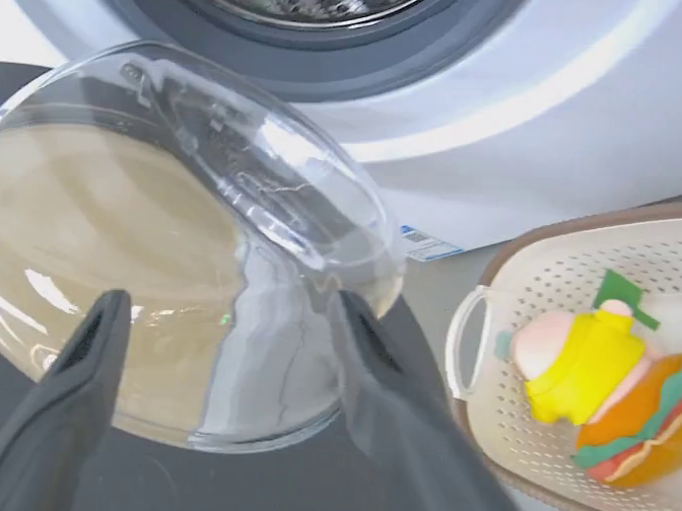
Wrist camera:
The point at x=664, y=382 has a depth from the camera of 19.5 inches.
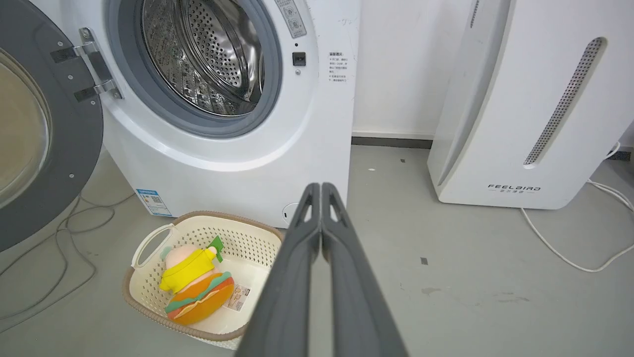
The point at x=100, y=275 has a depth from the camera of 25.1 inches.
